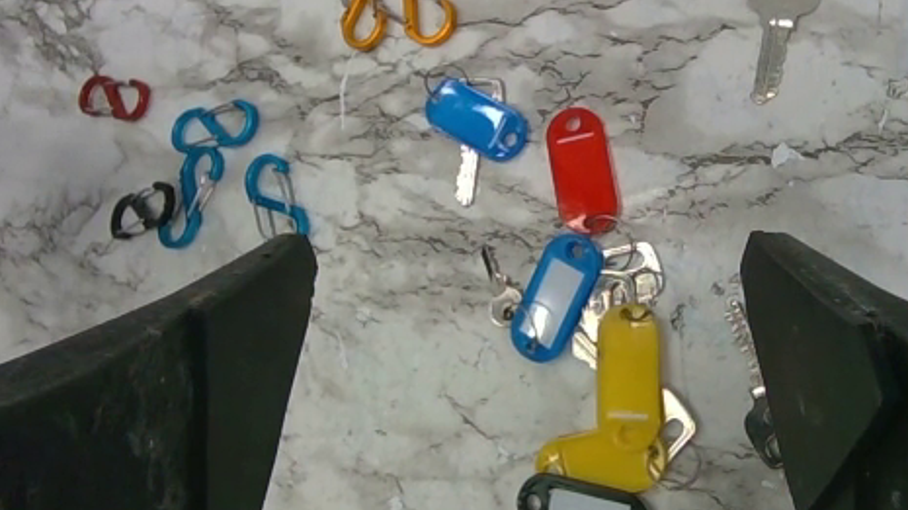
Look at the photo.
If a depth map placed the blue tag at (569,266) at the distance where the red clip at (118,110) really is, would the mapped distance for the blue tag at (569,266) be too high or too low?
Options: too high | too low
too high
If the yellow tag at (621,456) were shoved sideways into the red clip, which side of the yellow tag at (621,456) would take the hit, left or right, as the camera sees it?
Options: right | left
left
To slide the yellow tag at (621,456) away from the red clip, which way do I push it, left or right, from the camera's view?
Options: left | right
right
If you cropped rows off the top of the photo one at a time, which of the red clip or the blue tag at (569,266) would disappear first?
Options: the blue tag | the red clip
the red clip
